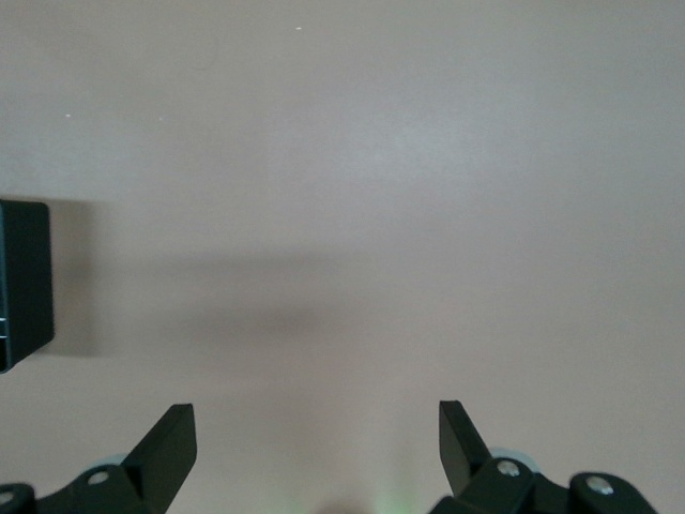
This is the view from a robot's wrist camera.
### what is distance of the box @ (x=23, y=280) to the camera
Answer in inches.
22.5 inches

### Looking at this photo, what's the depth of the point at (x=373, y=276)? Answer in inches.
25.4 inches

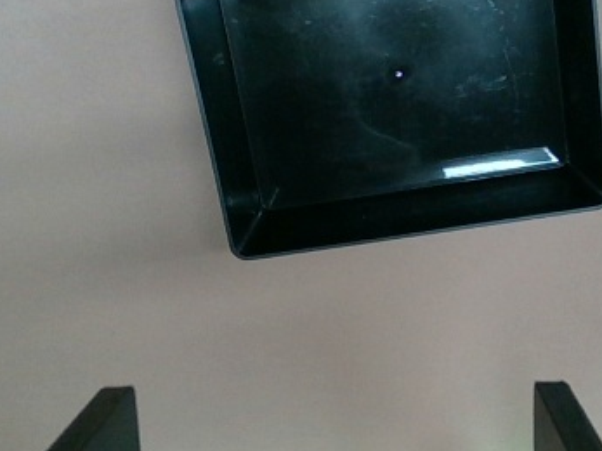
### what is distance of the box @ (x=597, y=45) to the camera
Answer in inches.
20.1 inches

### Looking at this photo, what's the depth of the point at (x=302, y=21)? Answer in inches.
23.5 inches

